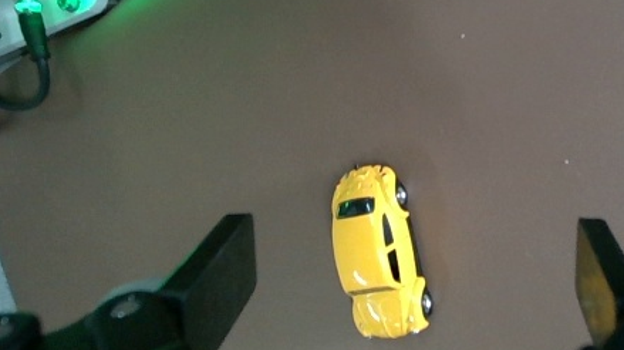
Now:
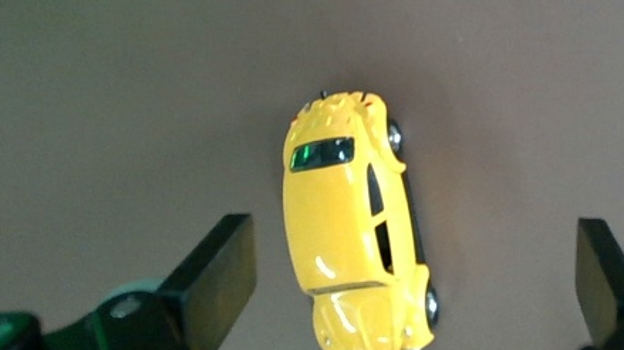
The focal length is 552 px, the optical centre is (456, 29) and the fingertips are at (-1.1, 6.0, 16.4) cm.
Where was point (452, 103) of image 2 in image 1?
[438, 172]
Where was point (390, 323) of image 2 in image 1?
[399, 314]
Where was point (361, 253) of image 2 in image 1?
[380, 269]
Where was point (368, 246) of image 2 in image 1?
[384, 265]
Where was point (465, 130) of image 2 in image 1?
[447, 189]
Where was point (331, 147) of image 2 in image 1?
[361, 203]
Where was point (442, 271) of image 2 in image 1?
[435, 281]
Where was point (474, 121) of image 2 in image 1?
[452, 184]
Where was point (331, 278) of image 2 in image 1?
[363, 284]
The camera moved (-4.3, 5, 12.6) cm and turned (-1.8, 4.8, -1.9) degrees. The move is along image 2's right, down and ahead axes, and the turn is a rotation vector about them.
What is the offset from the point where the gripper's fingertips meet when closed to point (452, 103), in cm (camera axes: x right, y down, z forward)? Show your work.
In image 1: (438, 172)
Lens distortion: small
Without the rotation = (438, 172) rotated by (1.8, -4.8, 1.9) degrees = (387, 153)
Shift in x = 387 - 452 = -65 px
Pixels from centre = 387 - 456 = -69 px
Depth = (focal length * move right - pixels from centre * move ahead) / shift = (552 * (-4.3) - (-69) * 12.6) / (-65) = (-2373.6 - (-869.4)) / (-65) = -1504.2 / (-65) = 23.1 cm
Right of the camera = (x - centre x) * depth / focal length = (452 - 456) * 23.1 / 552 = -0.2 cm
Down from the camera = (y - centre y) * depth / focal length = (103 - 29) * 23.1 / 552 = 3.1 cm
Offset = (right, down, depth) - fingertips = (-0.2, 3.1, 23.1) - (-1.1, 6.0, 16.4) = (0.9, -2.9, 6.7) cm
Would the fingertips close on that exact spot? no
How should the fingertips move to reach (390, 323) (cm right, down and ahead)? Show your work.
In image 1: (399, 314)
Lens distortion: small
Without the rotation = (399, 314) rotated by (1.8, -4.8, 1.9) degrees = (344, 293)
Shift in x = 344 - 390 = -46 px
Pixels from centre = 344 - 456 = -112 px
Depth = (focal length * move right - pixels from centre * move ahead) / shift = (552 * (-4.3) - (-112) * 12.6) / (-46) = (-2373.6 - (-1411.2)) / (-46) = -962.4 / (-46) = 20.9 cm
Right of the camera ≈ -2.6 cm
Down from the camera ≈ 11.3 cm
Offset = (right, down, depth) - fingertips = (-2.6, 11.3, 20.9) - (-1.1, 6.0, 16.4) = (-1.5, 5.3, 4.5) cm
Would the fingertips close on that exact spot? no
